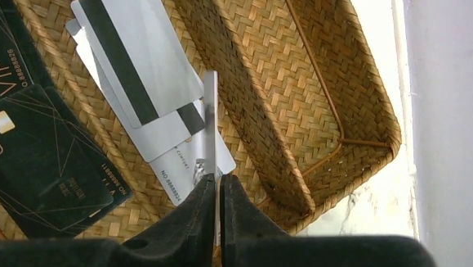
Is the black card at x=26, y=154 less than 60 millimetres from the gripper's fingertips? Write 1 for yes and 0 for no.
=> 0
